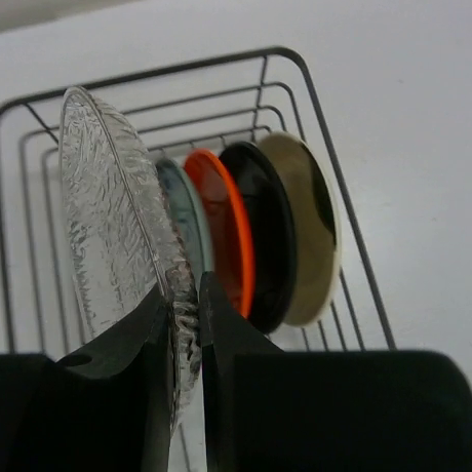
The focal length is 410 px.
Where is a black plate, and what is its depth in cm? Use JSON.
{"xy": [256, 177], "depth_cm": 27.9}
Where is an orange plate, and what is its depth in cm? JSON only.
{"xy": [224, 205], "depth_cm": 27.0}
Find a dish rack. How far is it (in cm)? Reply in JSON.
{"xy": [217, 102], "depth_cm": 43.0}
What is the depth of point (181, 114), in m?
0.43
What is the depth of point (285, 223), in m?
0.25
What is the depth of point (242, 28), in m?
0.45
